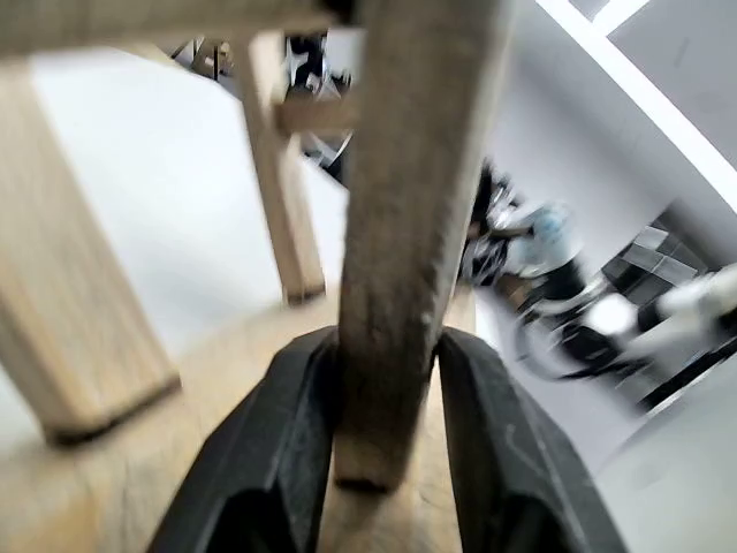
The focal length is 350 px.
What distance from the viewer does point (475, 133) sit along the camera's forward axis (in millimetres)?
67

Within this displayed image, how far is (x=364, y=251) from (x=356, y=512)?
2.93 inches

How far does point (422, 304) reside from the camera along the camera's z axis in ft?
0.240

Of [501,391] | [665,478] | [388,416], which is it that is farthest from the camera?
[665,478]

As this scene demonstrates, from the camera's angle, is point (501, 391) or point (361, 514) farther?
point (361, 514)

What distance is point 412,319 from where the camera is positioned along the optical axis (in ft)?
0.245

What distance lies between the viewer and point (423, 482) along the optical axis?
0.328ft

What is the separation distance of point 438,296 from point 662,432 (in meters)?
0.269

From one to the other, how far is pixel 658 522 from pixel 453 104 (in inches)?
10.38

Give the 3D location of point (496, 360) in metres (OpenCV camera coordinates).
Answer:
(0.024, 0.011, 0.071)

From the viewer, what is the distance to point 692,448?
21.7cm

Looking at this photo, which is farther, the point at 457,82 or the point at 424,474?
the point at 424,474

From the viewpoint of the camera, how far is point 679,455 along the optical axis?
0.725ft

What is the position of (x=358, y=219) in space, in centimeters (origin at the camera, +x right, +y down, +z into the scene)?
(-0.4, -1.7, 6.9)

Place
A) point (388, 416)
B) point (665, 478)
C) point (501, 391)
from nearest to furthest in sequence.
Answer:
point (501, 391)
point (388, 416)
point (665, 478)

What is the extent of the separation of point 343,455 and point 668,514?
8.89 inches

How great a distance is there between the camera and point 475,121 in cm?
6.7

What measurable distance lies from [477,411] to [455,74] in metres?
0.061

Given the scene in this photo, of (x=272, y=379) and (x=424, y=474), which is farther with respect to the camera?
(x=424, y=474)

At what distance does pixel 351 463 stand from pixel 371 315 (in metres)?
0.044

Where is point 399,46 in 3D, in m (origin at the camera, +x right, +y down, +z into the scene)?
(0.003, -0.047, 0.063)

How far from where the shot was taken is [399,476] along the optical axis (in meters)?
0.099

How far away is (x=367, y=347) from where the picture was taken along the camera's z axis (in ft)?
0.257
